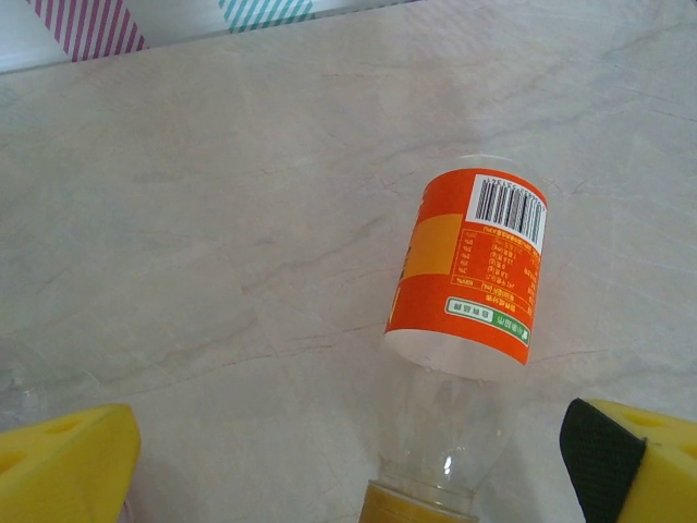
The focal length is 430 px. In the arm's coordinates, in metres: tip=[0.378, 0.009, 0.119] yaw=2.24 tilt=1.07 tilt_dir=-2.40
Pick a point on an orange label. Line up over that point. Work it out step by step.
Orange label: pixel (474, 272)
Going straight down, the gripper lands at: (380, 475)
Offset right in the picture ≈ 0.042 m
Offset up in the picture ≈ 0.064 m
Picture right, in the arm's axes = (cos(yaw), sin(yaw)) = (cos(2.24), sin(2.24)) = (-0.620, 0.784)
Picture up, in the arm's axes = (-sin(yaw), cos(yaw)) = (-0.784, -0.620)
Move = offset right * picture right + offset up * picture up = 0.042 * (-0.620, 0.784) + 0.064 * (-0.784, -0.620) = (-0.076, -0.007) m
Goal = tip + move = (0.378, 0.009) + (-0.076, -0.007) = (0.302, 0.002) m
Length of the move = sqrt((-0.076)^2 + (-0.007)^2) = 0.076 m
Lined up already (within 0.02 m)? 0.076 >= 0.02, so no
